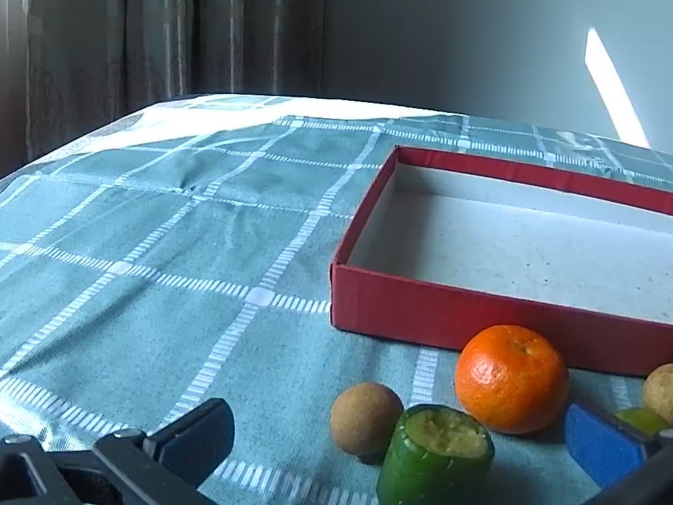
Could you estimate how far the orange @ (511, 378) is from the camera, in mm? Its depth is about 170 mm.
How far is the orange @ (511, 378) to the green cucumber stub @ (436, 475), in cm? roughly 4.9 cm
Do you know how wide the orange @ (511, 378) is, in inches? Roughly 1.6 in.
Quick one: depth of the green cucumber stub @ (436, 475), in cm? 13.7 cm from the camera.
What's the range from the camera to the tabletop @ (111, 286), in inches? About 9.2 in from the camera.
